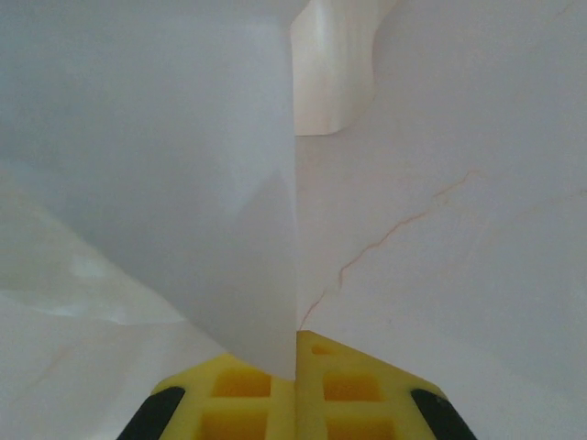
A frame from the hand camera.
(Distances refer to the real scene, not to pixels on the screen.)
[request] I'd like to know the distance between the point at (x=457, y=381) and the point at (x=68, y=261).
[reply] 23.0cm.
[request] How far is the point at (x=153, y=320) to the point at (x=247, y=291)?
[reply] 4.8cm.
[request] please estimate depth for the point at (x=268, y=268)
[reply] 19.4cm.
[request] Is the camera closer to the point at (x=457, y=381) than to the point at (x=323, y=93)?
[reply] Nope.
[request] If I drew a straight line from the point at (x=268, y=268) to the point at (x=339, y=217), how long would it be?
[reply] 4.8cm.
[request] Estimate the camera's range to the point at (x=68, y=261).
[reply] 16.9cm.
[request] What depth would a depth sensor at the camera report for the point at (x=339, y=217)?
[reply] 19.8cm.
